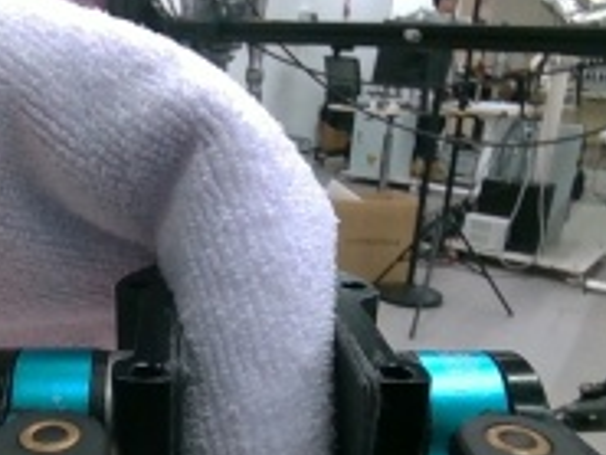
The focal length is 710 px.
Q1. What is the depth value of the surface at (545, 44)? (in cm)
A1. It's 113.2 centimeters away.

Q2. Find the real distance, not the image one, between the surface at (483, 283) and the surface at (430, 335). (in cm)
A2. They're about 76.5 centimeters apart.

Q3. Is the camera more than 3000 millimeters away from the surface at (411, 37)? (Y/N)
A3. N

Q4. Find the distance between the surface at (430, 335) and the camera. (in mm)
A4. 2698 millimeters.

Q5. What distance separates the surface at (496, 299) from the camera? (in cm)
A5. It's roughly 314.8 centimeters from the lens.

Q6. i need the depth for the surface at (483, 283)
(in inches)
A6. Its depth is about 132.8 inches.

